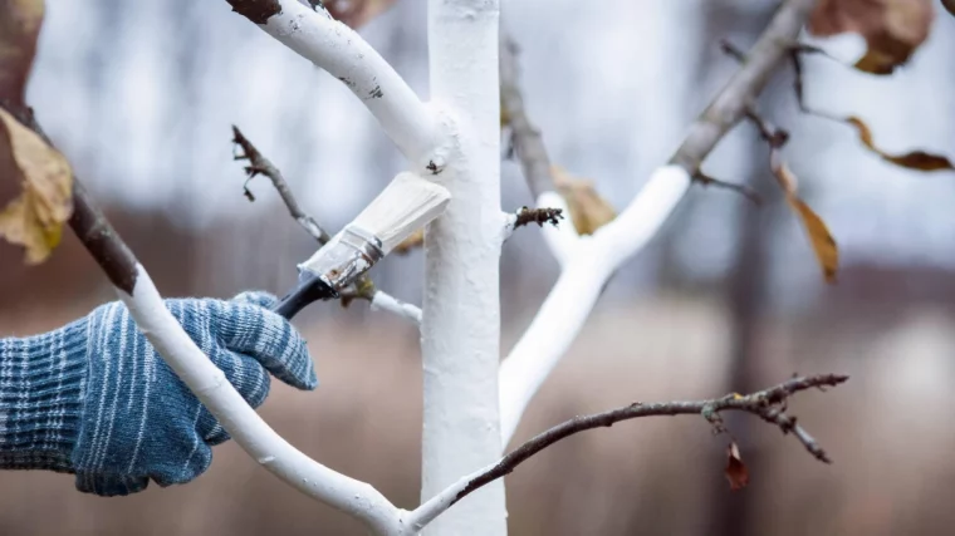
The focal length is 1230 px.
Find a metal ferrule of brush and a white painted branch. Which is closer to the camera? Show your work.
Metal ferrule of brush: at (344, 257), depth ≈ 59.5 cm
White painted branch: at (583, 289), depth ≈ 78.7 cm
Compare the depths: 59.5 < 78.7
Answer: metal ferrule of brush
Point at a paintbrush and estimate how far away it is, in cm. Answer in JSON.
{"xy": [366, 240], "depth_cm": 60.1}
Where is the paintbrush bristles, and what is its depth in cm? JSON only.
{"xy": [402, 209], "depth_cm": 62.0}
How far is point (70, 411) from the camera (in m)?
0.622
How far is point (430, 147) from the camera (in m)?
0.647
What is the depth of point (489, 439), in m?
0.672
